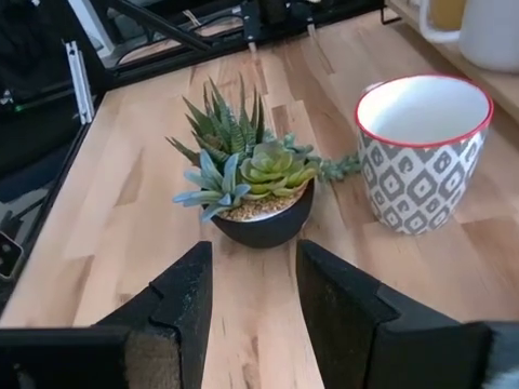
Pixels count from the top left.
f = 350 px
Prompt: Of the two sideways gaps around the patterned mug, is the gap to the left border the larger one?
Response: Yes.

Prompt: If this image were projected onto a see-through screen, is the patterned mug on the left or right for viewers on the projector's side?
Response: Right.

